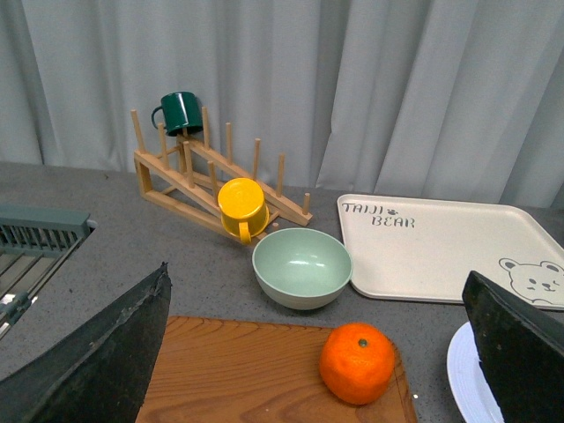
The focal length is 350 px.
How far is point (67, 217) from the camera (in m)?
0.613
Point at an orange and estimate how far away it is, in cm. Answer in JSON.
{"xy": [357, 362], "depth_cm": 32.9}
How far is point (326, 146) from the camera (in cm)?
69.6
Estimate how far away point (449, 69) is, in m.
0.601
